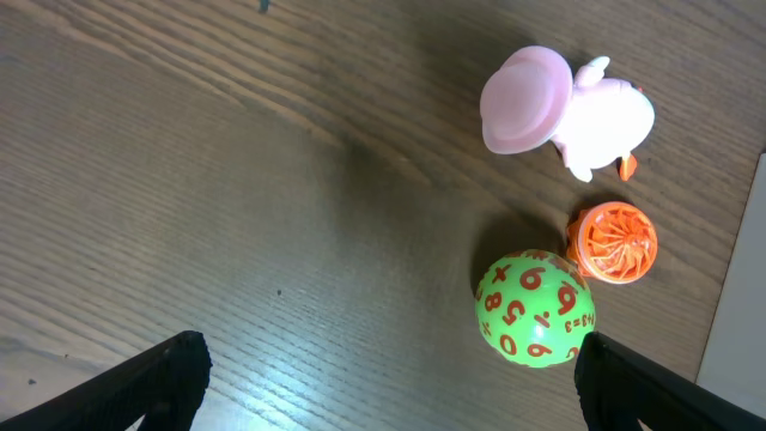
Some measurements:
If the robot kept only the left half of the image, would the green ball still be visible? no
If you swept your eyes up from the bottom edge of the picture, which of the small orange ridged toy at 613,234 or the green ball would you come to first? the green ball
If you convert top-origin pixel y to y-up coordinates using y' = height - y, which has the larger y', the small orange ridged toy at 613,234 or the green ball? the small orange ridged toy
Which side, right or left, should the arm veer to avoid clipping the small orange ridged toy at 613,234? left
